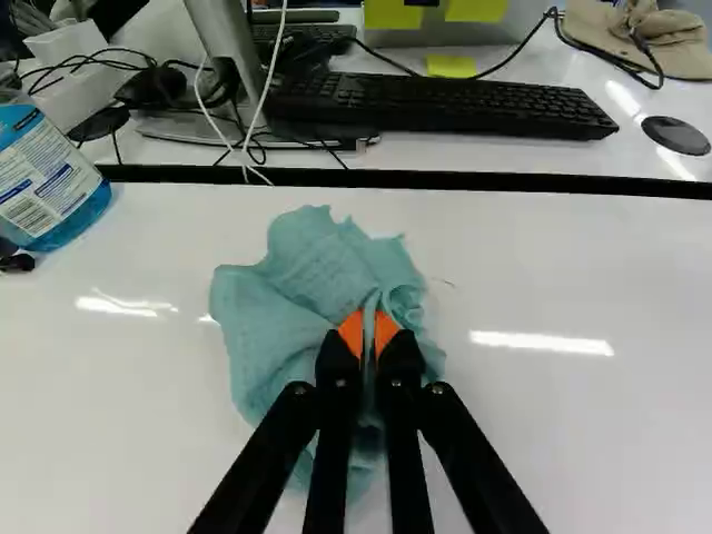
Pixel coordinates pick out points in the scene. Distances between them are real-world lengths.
> dist the spot at (550, 279) to the spot at (185, 395)?
317 millimeters
> Can you tell if the spot at (595, 174) is more than 700 millimeters away from the camera? Answer yes or no.
no
> Could you estimate how far the table seen at (555, 433) is from the camera?
178 millimeters
> Report the depth value at the spot at (110, 475).
168 millimeters
